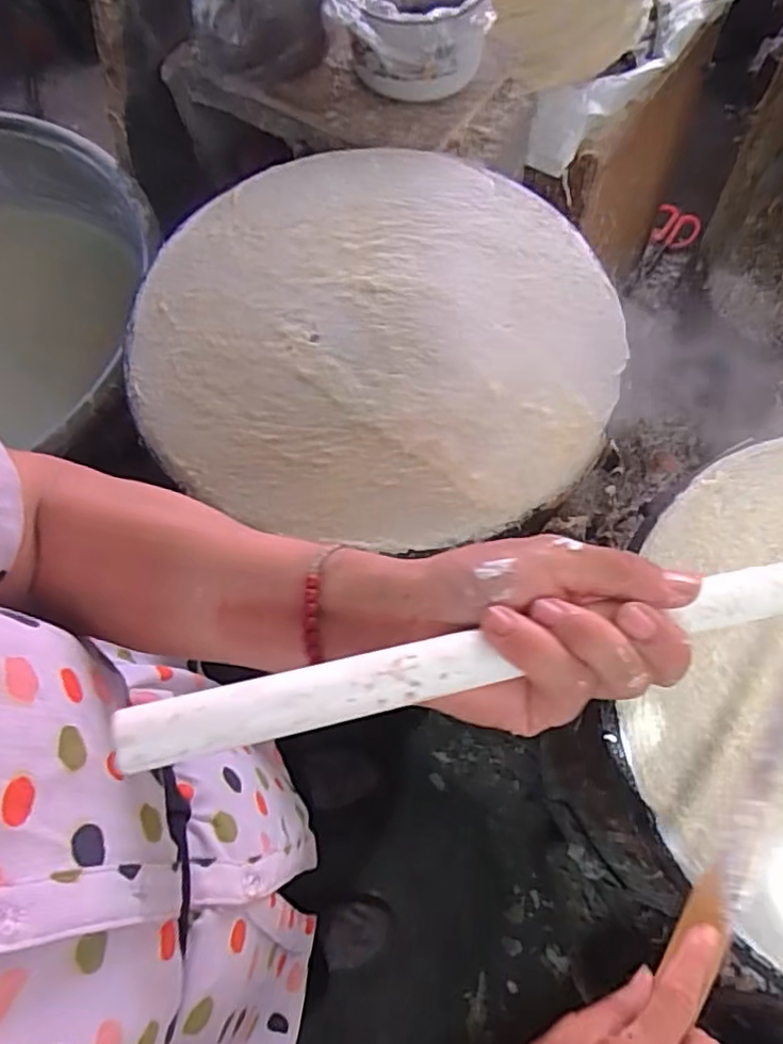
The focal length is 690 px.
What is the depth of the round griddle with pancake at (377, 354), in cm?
54.2
